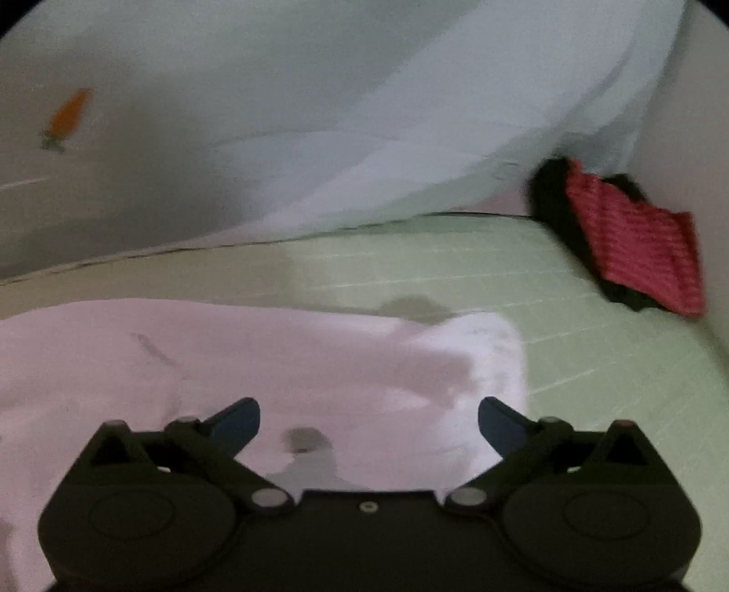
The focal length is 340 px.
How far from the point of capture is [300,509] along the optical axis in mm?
52

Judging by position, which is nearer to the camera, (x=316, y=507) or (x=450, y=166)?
(x=316, y=507)

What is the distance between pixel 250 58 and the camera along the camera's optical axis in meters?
0.207

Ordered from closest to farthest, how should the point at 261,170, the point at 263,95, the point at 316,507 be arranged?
the point at 316,507, the point at 263,95, the point at 261,170

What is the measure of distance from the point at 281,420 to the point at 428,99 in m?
0.304

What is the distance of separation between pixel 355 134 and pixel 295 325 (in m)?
0.204

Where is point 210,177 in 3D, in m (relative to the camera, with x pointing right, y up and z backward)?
(-0.162, 0.142, -0.289)

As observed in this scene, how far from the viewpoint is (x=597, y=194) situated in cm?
34.6

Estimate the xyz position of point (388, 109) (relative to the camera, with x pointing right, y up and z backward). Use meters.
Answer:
(0.015, 0.200, -0.276)

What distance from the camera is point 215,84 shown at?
0.216 metres

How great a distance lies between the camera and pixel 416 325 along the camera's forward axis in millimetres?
214

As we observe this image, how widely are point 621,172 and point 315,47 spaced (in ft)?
1.537

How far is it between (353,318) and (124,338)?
0.183 m

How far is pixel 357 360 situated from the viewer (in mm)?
201

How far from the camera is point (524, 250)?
0.352 metres

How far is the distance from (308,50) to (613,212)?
39.1 centimetres

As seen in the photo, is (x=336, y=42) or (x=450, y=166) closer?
(x=336, y=42)

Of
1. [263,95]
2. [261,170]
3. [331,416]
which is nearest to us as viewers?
[331,416]

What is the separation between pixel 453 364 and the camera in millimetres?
204

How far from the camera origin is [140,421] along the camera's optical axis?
0.542 feet

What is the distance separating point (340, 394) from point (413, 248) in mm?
191

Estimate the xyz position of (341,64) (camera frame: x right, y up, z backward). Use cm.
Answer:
(-2.7, 22.1, -23.2)

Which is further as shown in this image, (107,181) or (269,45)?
(107,181)
